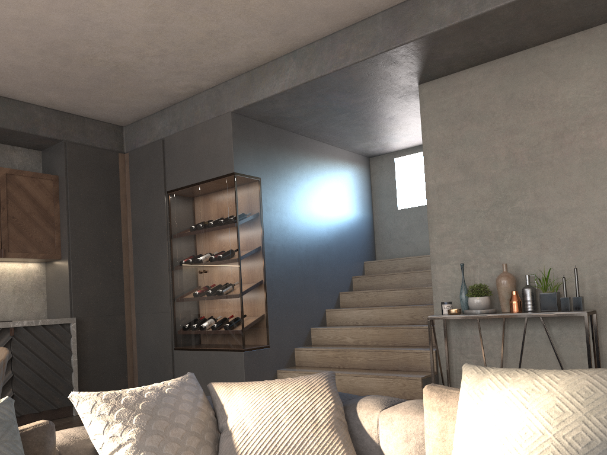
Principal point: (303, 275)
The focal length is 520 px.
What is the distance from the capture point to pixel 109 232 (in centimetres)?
562

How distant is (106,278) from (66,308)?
1.66 feet

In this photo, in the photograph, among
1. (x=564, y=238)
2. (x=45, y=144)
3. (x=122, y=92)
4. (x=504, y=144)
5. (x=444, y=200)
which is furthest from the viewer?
(x=45, y=144)

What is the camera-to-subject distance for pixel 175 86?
488 centimetres

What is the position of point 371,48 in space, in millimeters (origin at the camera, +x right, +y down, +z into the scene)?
(503, -1672, 3850)

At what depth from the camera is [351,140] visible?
589 centimetres

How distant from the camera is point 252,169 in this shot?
195 inches

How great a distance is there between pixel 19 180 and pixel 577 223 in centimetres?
492

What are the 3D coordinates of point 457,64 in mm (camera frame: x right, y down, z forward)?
(1202, -1641, 4076)

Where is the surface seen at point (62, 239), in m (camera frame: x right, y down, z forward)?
(-2.45, -0.37, 5.33)

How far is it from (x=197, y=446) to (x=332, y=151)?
4.77 metres

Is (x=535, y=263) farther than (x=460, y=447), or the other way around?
(x=535, y=263)

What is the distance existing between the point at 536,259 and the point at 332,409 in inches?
101

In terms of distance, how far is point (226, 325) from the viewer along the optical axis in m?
4.84

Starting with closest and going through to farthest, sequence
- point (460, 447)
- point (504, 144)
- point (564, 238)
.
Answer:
point (460, 447)
point (564, 238)
point (504, 144)

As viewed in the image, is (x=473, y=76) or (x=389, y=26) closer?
(x=389, y=26)

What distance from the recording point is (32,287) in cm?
544

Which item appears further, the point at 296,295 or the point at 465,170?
the point at 296,295

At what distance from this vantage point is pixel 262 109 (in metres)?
4.79

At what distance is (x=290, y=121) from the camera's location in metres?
5.15

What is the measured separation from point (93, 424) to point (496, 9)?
10.8 feet

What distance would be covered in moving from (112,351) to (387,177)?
380 centimetres

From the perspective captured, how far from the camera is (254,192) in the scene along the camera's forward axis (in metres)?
4.95
